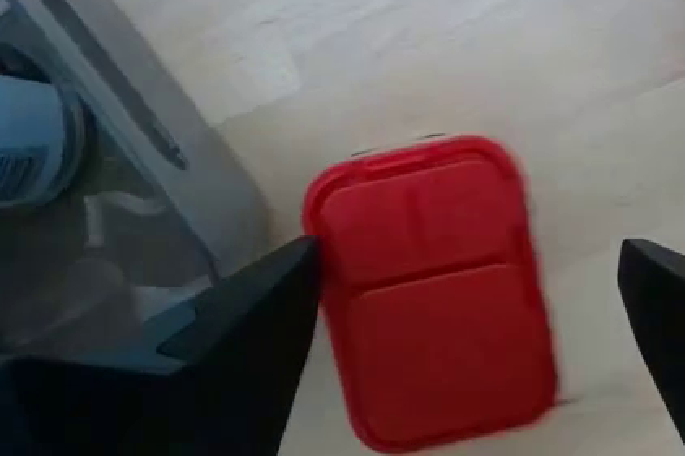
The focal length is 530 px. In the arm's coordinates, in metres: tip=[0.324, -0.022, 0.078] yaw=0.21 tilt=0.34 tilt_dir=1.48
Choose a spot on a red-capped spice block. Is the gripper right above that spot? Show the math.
Red-capped spice block: at (414, 215)
Spot straight below the gripper: (455, 261)
Gap right in the picture: about -0.008 m
Gap up in the picture: about 0.010 m
Picture right, in the arm's axes = (cos(yaw), sin(yaw)) = (cos(0.21), sin(0.21)) = (0.978, 0.208)
Picture up, in the arm's axes = (-sin(yaw), cos(yaw)) = (-0.208, 0.978)
Move = gap right * picture right + gap up * picture up = -0.008 * (0.978, 0.208) + 0.010 * (-0.208, 0.978) = (-0.010, 0.008) m
New position = tip + move = (0.324, -0.022) + (-0.010, 0.008) = (0.314, -0.014) m
Distance to move = sqrt((-0.010)^2 + 0.008^2) = 0.013 m
Lined up (within 0.02 m)? 0.013 < 0.02, so yes
